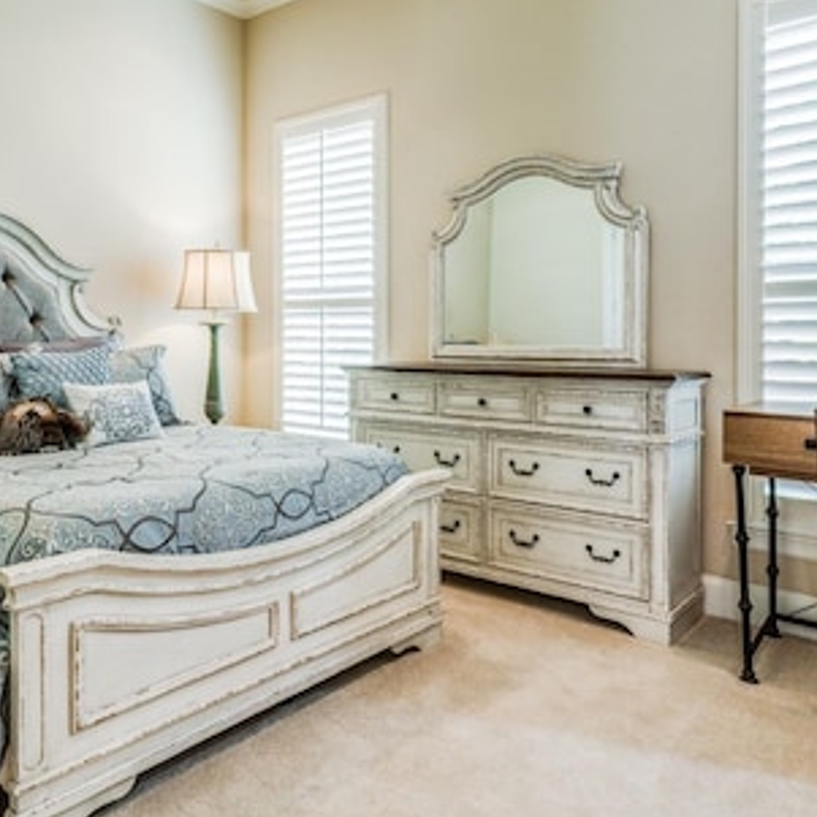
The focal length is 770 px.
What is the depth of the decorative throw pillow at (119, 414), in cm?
293.8
